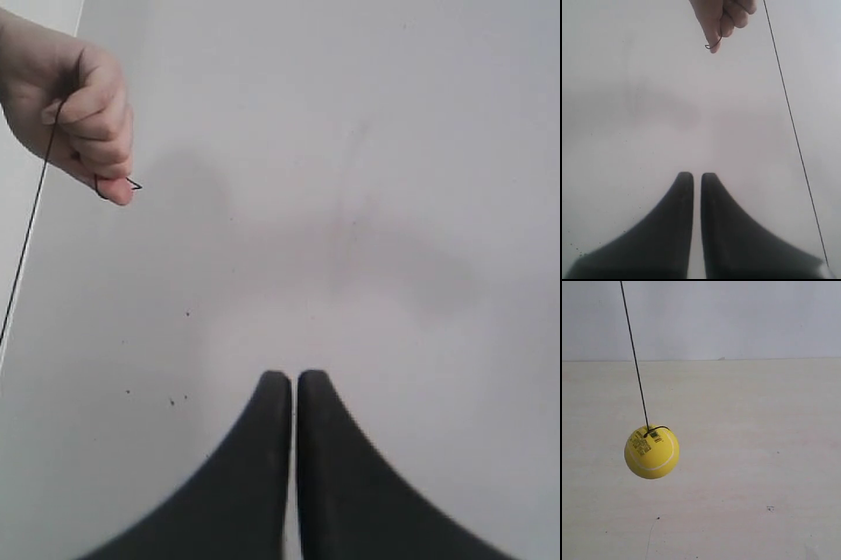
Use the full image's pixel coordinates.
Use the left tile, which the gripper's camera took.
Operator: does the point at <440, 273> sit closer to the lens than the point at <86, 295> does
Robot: Yes.
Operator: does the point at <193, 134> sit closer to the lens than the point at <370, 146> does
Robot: No.
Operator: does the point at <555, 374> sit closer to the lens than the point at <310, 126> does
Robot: Yes.
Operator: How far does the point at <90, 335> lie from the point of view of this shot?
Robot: Approximately 1078 millimetres.
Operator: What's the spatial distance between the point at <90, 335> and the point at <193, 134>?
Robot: Approximately 417 millimetres.
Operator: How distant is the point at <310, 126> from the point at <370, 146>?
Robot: Approximately 121 millimetres.
